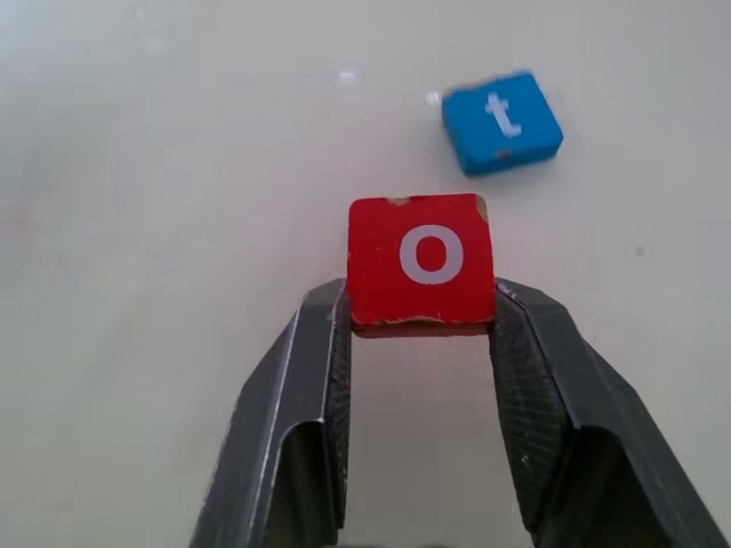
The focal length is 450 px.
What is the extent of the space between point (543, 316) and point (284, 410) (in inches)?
1.74

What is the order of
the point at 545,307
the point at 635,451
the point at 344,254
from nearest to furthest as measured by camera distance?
the point at 635,451
the point at 545,307
the point at 344,254

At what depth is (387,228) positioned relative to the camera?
0.326ft

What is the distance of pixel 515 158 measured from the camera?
0.139 meters

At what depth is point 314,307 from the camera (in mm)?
83

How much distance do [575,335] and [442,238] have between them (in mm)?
36

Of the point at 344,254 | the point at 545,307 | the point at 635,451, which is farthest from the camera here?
the point at 344,254

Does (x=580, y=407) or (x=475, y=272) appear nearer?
(x=580, y=407)

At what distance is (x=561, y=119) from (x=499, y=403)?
0.347 feet

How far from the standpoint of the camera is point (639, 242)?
0.405 feet

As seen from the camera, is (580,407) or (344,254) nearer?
(580,407)

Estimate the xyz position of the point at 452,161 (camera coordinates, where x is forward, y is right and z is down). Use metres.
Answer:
(0.146, 0.030, -0.036)

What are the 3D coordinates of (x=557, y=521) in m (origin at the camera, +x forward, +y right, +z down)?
(0.065, 0.029, 0.036)

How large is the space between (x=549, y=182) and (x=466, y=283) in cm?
6.5

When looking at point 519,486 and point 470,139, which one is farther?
point 470,139

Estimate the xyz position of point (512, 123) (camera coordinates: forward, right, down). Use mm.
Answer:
(141, 47, -47)

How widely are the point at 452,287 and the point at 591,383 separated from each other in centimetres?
3.5

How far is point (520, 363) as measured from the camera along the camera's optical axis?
7.3 centimetres

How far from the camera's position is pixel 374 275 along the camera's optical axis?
0.095 meters

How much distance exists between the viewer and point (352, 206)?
0.102 m

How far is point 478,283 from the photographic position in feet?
0.305

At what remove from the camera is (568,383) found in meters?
0.062

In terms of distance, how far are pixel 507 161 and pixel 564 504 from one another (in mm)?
103
